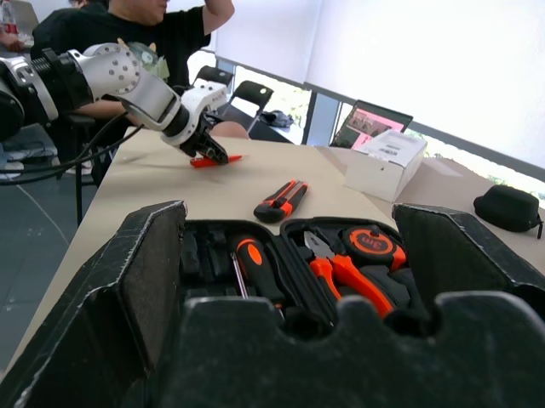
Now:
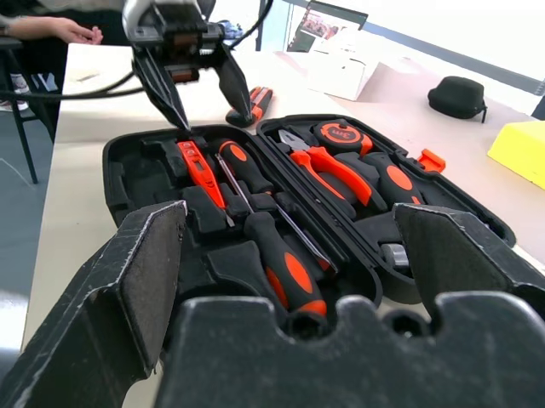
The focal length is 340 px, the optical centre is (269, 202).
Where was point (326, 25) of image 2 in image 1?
[371, 122]
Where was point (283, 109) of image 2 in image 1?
[314, 207]
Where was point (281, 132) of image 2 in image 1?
[306, 234]
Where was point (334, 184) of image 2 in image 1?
hidden
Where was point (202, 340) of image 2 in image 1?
on the gripper
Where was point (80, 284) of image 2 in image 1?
on the gripper
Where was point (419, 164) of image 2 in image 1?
hidden
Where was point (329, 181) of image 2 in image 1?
hidden
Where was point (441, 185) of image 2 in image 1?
hidden
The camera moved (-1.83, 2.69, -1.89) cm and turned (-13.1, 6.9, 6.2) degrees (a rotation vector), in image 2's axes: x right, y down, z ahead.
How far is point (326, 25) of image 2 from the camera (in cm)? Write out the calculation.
In image 1: (371, 122)
Lens distortion: small
With the camera's turn undone = (371, 122) rotated by (13.1, -6.9, -6.2) degrees = (321, 28)
Parallax in x = 321 - 326 = -5 px, too small to triangulate
Depth by eye ≈ 101.8 cm
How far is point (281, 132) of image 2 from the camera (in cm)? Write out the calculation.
In image 1: (306, 234)
Lens distortion: small
With the camera's turn undone = (306, 234) rotated by (13.1, -6.9, -6.2) degrees = (264, 154)
Parallax in y = 154 - 132 = 22 px
Pixels from centre = 154 - 202 = -48 px
Depth = (focal length × move down - pixels from centre × move ahead) / parallax = (340 × 2.69 - (-48) × (-1.89)) / 22 = (914.6 - 90.72) / 22 = 823.88 / 22 = 37.4 cm
